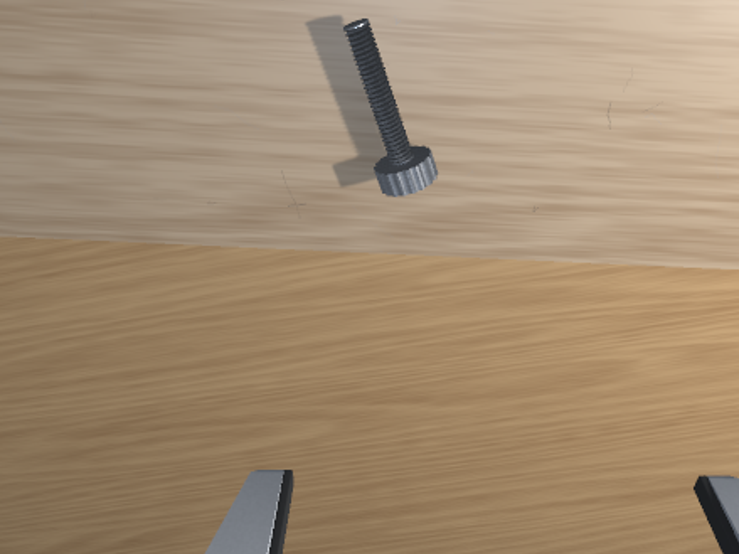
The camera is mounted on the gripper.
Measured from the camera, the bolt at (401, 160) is 289mm away.
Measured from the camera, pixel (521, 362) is 380mm away.
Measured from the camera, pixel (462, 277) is 347mm away.
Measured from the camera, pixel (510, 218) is 325mm away.
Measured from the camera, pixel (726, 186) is 311mm away.
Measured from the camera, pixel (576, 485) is 442mm away.
